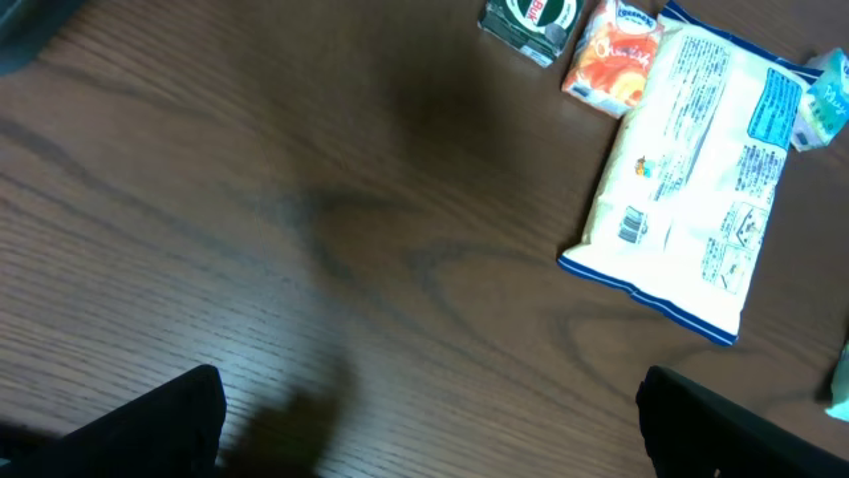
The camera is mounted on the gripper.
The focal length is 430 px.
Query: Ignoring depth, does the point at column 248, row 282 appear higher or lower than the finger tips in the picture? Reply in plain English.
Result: In the picture, the point at column 248, row 282 appears higher than the finger tips.
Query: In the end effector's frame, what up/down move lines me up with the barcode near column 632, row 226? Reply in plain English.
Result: The up/down offset of the barcode near column 632, row 226 from the tool axis, in the gripper frame, is 5 cm down.
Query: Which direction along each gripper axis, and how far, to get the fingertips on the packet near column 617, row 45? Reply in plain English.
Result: I'd say 13 cm right, 6 cm up and 26 cm forward.
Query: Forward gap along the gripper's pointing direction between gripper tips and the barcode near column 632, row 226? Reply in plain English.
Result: The barcode near column 632, row 226 is 20 cm ahead.
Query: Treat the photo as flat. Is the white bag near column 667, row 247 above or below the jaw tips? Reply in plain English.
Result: In the photo, the white bag near column 667, row 247 is above the jaw tips.
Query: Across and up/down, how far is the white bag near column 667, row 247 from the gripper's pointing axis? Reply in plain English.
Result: Aligning the claw with the white bag near column 667, row 247 in the gripper frame takes 17 cm right and 6 cm down.
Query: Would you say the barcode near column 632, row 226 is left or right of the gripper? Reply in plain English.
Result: Easy: right.
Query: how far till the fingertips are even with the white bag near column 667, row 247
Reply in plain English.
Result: About 19 cm along the axis.
